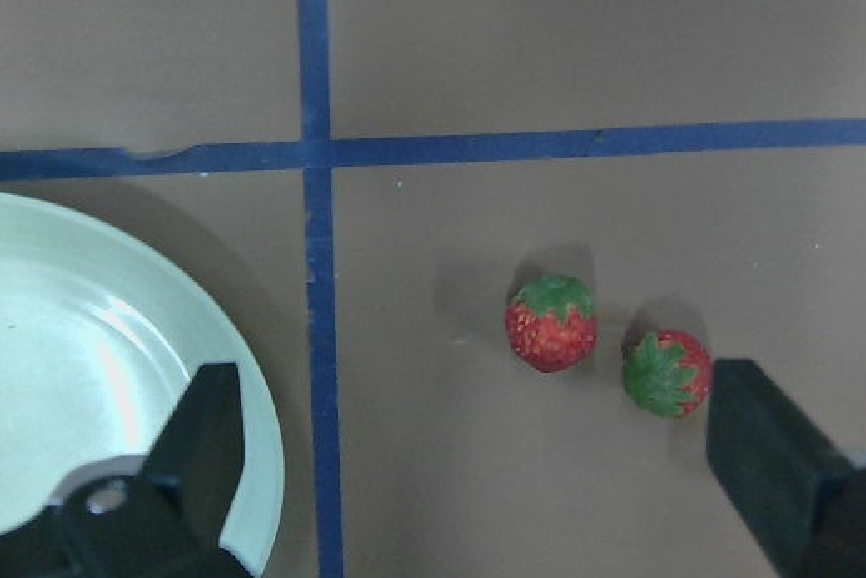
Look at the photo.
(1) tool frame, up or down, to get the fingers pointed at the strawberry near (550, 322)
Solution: down
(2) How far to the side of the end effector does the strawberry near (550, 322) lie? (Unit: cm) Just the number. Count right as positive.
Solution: 3.1
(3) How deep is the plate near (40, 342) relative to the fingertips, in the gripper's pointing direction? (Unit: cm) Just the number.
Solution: 9.7
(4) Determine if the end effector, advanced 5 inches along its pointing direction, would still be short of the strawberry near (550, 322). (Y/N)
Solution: N
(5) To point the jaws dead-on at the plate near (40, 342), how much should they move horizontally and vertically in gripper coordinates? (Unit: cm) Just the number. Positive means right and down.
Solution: [-14.2, 3.3]
